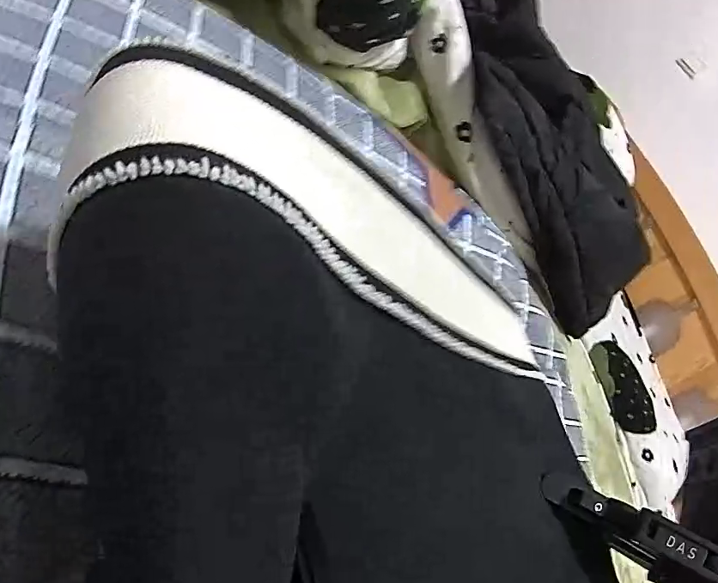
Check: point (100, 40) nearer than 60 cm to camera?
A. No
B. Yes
B. Yes

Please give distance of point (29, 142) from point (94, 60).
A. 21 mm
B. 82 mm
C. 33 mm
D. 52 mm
B. 82 mm

